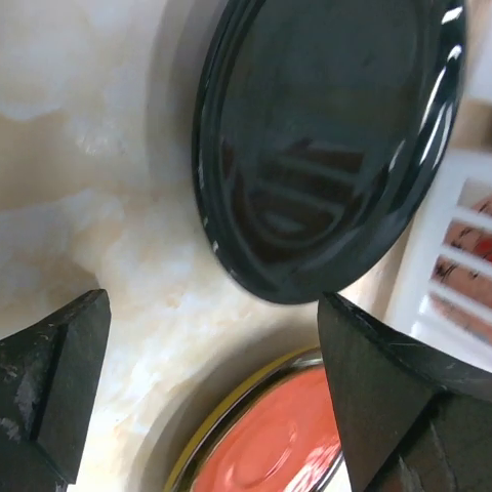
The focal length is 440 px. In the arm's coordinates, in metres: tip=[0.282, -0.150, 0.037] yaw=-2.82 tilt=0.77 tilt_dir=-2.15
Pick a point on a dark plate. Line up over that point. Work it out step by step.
Dark plate: pixel (333, 74)
Where the gripper would land: (168, 275)
Gap right in the image: about 0.068 m
Gap up in the image: about 0.070 m
Image right, in the arm's axes = (cos(yaw), sin(yaw)) = (cos(-2.82), sin(-2.82)) = (-0.949, -0.316)
Image up, in the arm's axes = (-sin(yaw), cos(yaw)) = (0.316, -0.949)
Move = gap right * image right + gap up * image up = 0.068 * (-0.949, -0.316) + 0.070 * (0.316, -0.949) = (-0.042, -0.088) m
Goal = tip + move = (0.282, -0.150) + (-0.042, -0.088) = (0.240, -0.238) m
Length of the move = sqrt((-0.042)^2 + (-0.088)^2) = 0.098 m
Already lined up (within 0.02 m)? 0.098 >= 0.02, so no
